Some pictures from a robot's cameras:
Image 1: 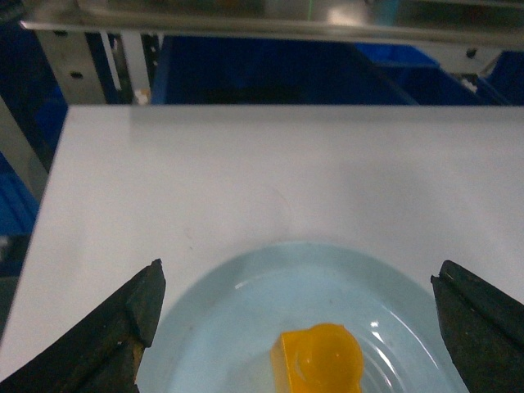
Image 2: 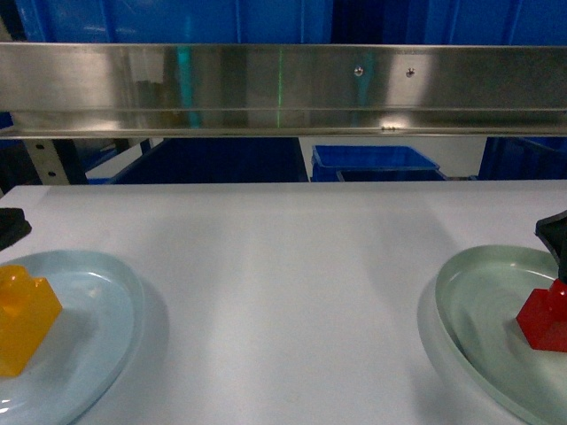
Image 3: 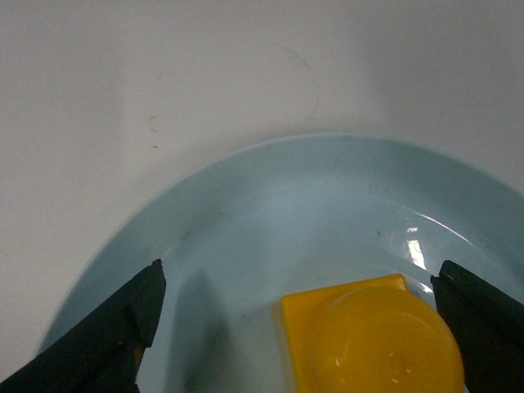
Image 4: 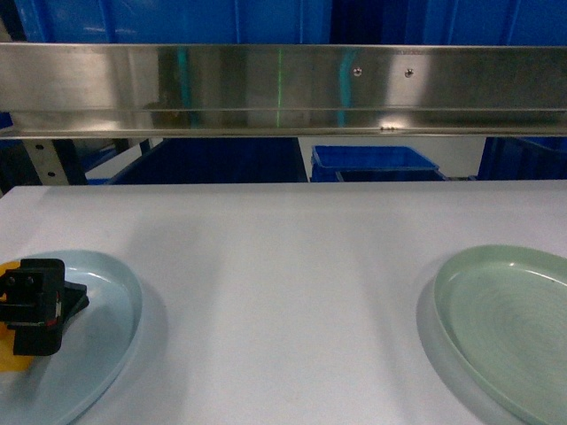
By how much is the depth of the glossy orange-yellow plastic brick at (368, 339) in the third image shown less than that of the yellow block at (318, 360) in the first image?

56 mm

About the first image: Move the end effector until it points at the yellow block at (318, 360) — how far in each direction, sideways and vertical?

11 mm right, then 44 mm down

